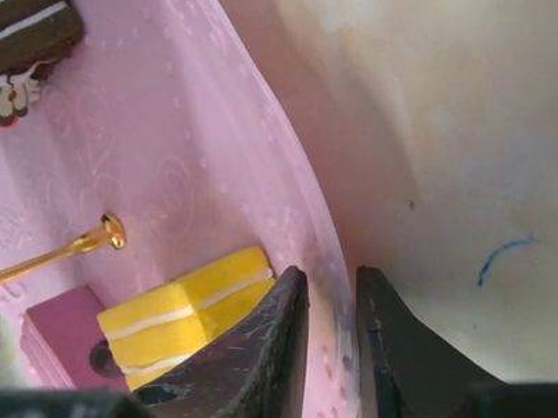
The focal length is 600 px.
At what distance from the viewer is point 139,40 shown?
0.18m

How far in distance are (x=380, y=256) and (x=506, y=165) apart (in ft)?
0.14

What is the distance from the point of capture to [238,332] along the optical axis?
10.3 cm

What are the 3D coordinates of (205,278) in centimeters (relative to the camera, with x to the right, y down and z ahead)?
(-1.9, 1.8, 16.3)

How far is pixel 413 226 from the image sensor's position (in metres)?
0.14

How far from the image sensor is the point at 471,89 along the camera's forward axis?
0.11 meters

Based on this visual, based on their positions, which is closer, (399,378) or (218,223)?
(399,378)

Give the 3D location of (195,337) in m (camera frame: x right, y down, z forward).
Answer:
(-0.022, 0.034, 0.164)

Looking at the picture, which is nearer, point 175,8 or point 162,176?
point 175,8

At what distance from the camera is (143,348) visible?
0.18 meters

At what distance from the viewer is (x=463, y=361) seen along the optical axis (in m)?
0.09

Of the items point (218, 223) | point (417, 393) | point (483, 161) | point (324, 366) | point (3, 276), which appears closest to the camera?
point (417, 393)

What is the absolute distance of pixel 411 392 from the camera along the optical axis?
0.07m

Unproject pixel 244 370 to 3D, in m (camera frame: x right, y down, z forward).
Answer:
(-0.005, 0.022, 0.085)

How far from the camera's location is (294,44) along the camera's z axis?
14.2cm

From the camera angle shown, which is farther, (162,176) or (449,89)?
(162,176)

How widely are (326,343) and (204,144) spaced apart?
67 millimetres

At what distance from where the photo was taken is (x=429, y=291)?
0.453 ft

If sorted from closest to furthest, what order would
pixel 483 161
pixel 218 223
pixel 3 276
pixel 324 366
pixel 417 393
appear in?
pixel 417 393, pixel 483 161, pixel 324 366, pixel 218 223, pixel 3 276

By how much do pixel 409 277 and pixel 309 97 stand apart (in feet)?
0.16

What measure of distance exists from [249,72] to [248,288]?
0.06m

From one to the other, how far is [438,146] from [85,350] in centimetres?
18.2

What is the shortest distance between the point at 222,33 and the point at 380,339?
0.296ft
